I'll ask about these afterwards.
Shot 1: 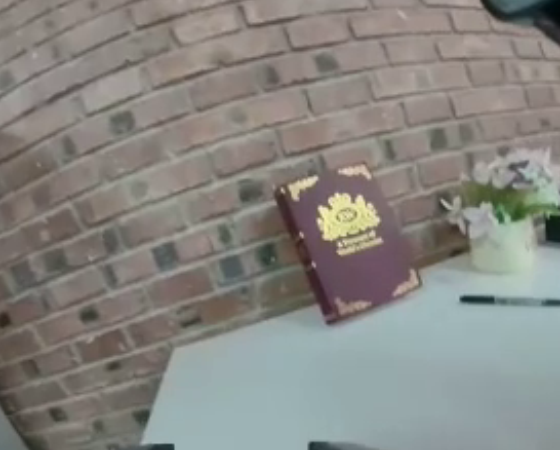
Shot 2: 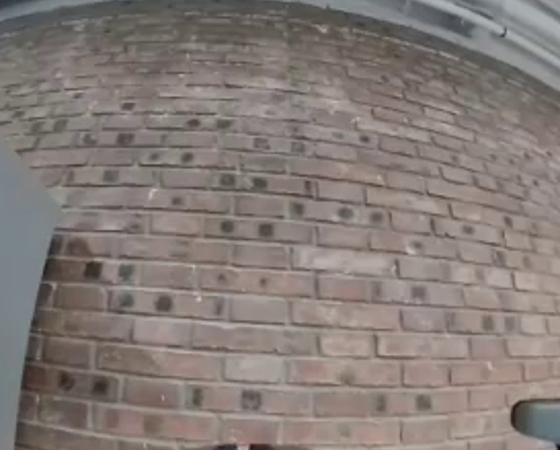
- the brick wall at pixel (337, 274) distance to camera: 646mm
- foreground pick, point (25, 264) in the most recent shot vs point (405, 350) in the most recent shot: point (25, 264) in the most recent shot
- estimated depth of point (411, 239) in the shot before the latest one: 583mm
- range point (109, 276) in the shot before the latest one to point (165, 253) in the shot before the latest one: 109mm
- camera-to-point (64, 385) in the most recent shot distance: 446mm
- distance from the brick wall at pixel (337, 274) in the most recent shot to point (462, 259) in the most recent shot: 341mm
